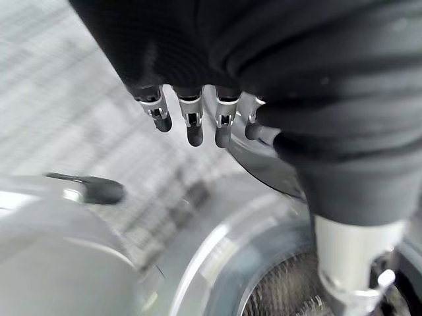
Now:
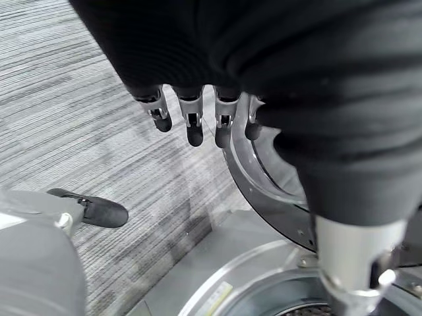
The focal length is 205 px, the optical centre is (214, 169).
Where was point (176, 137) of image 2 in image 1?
hidden
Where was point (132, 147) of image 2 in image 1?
[117, 122]
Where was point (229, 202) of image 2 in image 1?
[221, 166]
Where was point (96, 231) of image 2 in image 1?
[97, 209]
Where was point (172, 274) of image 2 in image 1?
[177, 239]
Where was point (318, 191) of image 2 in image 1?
on the gripper
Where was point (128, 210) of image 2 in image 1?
[125, 186]
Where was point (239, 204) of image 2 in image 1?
[230, 167]
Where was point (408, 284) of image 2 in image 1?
hidden
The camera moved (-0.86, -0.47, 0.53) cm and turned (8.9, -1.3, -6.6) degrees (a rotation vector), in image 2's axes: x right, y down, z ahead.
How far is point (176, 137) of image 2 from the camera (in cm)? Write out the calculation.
Match in image 1: hidden, so can't triangulate
Depth ≈ 60.1 cm
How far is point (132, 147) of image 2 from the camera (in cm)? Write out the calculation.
Match in image 1: (117, 122)
Lens distortion: small
With the camera's turn undone = (117, 122) rotated by (-8.9, 1.3, 6.6) degrees = (129, 145)
Shift in x = 129 − 132 = -3 px, too small to triangulate
Depth ≈ 54.0 cm
